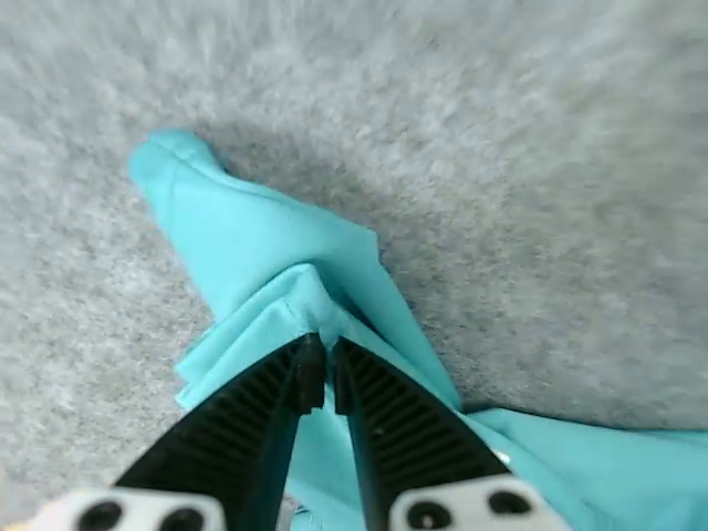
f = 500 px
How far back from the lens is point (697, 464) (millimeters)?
About 174 millimeters.

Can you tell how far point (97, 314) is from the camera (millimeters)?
About 168 millimeters.

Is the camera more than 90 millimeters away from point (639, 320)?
Yes.

